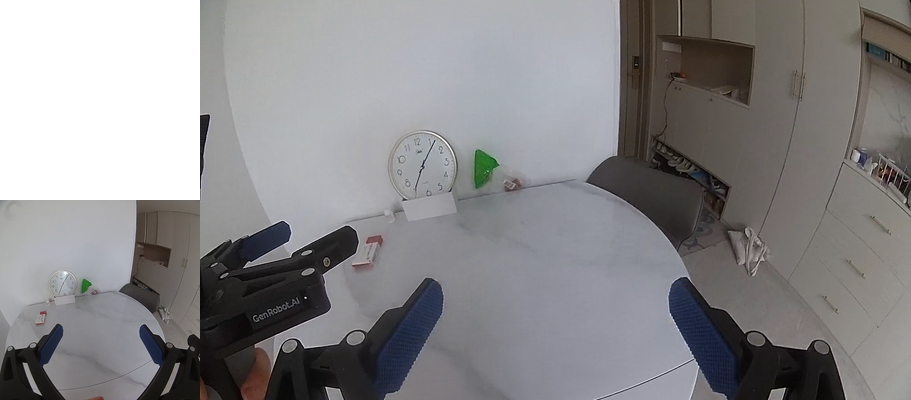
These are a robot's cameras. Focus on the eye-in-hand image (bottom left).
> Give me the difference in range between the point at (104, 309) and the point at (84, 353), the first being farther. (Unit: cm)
approximately 32.5 centimeters
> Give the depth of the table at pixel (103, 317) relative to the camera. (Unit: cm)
approximately 72.0 centimeters
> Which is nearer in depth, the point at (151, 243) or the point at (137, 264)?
the point at (151, 243)
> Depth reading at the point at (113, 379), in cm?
approximately 34.6 centimeters
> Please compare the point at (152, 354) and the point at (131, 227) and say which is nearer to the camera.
the point at (152, 354)
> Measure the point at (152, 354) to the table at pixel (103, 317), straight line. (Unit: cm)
approximately 65.4 centimeters
